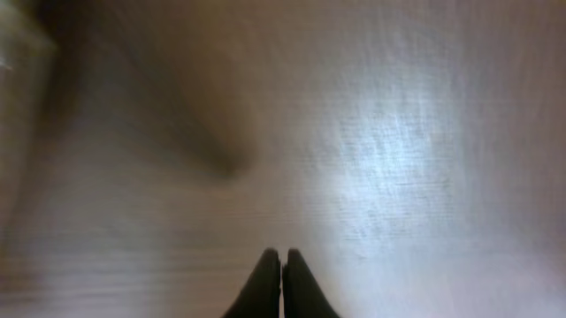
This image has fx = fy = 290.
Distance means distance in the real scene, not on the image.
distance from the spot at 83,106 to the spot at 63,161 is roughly 2.3 centimeters
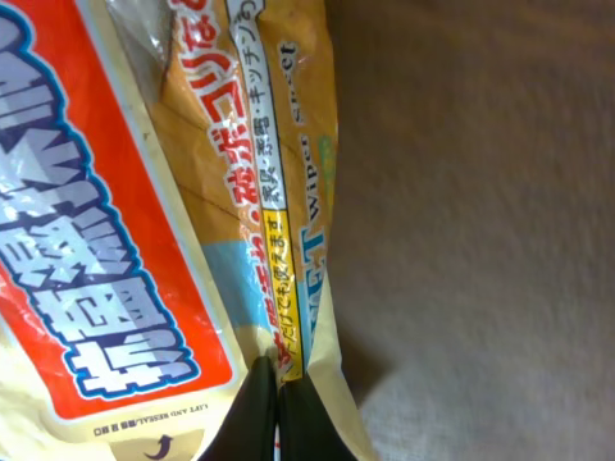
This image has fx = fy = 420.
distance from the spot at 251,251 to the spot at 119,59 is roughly 4.3 centimeters
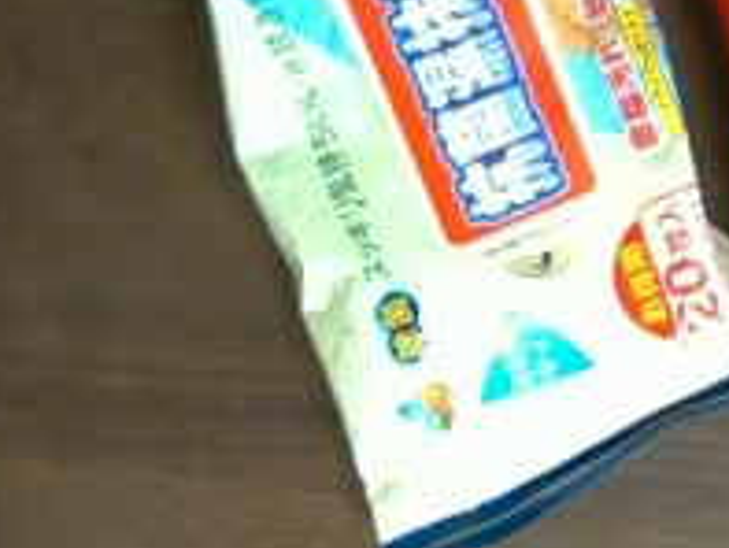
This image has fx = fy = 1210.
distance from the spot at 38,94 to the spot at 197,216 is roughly 5.6 centimeters
